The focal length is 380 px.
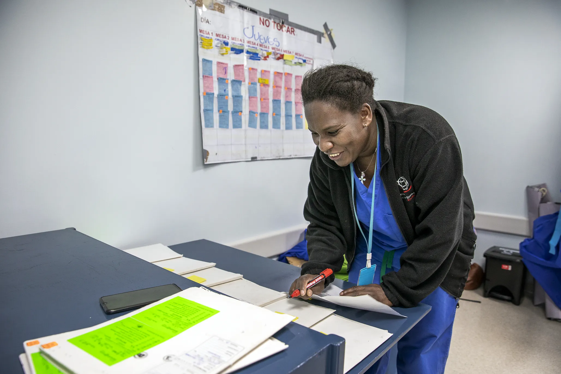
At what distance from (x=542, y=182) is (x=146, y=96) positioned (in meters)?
3.02

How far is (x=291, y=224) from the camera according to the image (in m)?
2.57

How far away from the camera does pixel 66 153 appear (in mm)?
1501

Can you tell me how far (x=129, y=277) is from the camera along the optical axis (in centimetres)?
93

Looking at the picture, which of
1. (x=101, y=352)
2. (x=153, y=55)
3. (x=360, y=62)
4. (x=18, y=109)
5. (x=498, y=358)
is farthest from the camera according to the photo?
(x=360, y=62)

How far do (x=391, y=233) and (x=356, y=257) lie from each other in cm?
24

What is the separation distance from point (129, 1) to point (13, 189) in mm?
912

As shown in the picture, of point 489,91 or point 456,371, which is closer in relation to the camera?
point 456,371

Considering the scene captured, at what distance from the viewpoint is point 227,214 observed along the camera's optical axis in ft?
7.02

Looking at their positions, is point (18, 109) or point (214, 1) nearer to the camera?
point (18, 109)

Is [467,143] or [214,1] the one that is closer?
[214,1]

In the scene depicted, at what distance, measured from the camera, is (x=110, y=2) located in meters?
1.58

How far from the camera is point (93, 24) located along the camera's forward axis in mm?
1534

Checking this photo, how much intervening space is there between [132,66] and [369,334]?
4.74 feet

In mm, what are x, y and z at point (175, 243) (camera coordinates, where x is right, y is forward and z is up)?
(-534, 1916, -287)

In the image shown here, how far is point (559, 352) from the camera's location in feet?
7.22

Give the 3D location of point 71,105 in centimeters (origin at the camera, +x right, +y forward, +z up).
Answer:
(-83, 150, 32)

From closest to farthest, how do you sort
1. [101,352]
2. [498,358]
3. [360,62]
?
[101,352] < [498,358] < [360,62]

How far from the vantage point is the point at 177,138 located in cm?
186

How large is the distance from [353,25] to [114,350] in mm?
2861

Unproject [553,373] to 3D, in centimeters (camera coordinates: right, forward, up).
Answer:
(145, 200, -99)

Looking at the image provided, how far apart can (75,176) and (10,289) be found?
78 cm

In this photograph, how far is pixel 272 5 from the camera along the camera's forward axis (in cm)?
223
